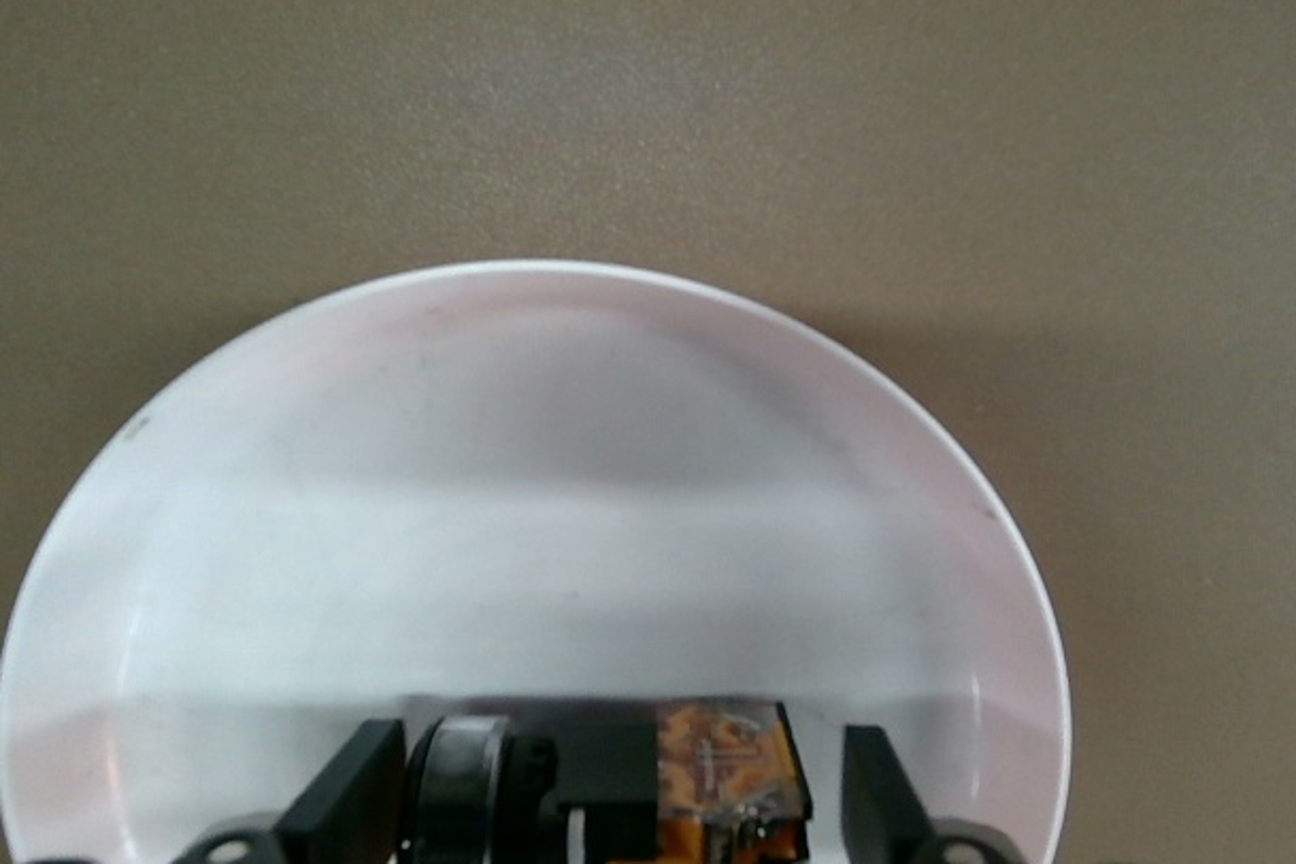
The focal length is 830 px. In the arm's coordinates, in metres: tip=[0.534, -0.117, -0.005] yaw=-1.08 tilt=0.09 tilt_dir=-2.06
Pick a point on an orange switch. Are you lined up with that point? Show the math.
Orange switch: pixel (692, 831)
Spot straight below the gripper: (631, 752)
Error right in the image ≈ 0.010 m
Error up in the image ≈ 0.006 m (measured parallel to the ground, though from here the point appears below the landing spot)
Image right, in the arm's axes = (cos(yaw), sin(yaw)) = (cos(-1.08), sin(-1.08)) = (0.471, -0.882)
Image up, in the arm's axes = (-sin(yaw), cos(yaw)) = (0.882, 0.471)
Move = error right × image right + error up × image up = 0.010 × (0.471, -0.882) + 0.006 × (0.882, 0.471) = (0.010, -0.006) m
New position = tip + move = (0.534, -0.117) + (0.010, -0.006) = (0.544, -0.123) m
Length of the move = √(0.010² + (-0.006)²) = 0.012 m
Lined up (within 0.02 m)? 0.012 < 0.02, so yes
